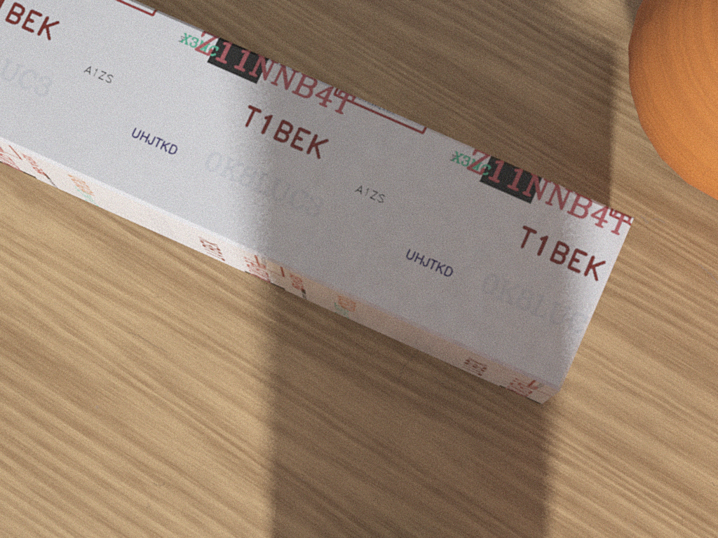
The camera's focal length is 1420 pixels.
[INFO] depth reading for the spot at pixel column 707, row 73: 12.2 inches
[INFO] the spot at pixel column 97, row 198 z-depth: 13.7 inches
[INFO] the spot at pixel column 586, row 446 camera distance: 13.8 inches
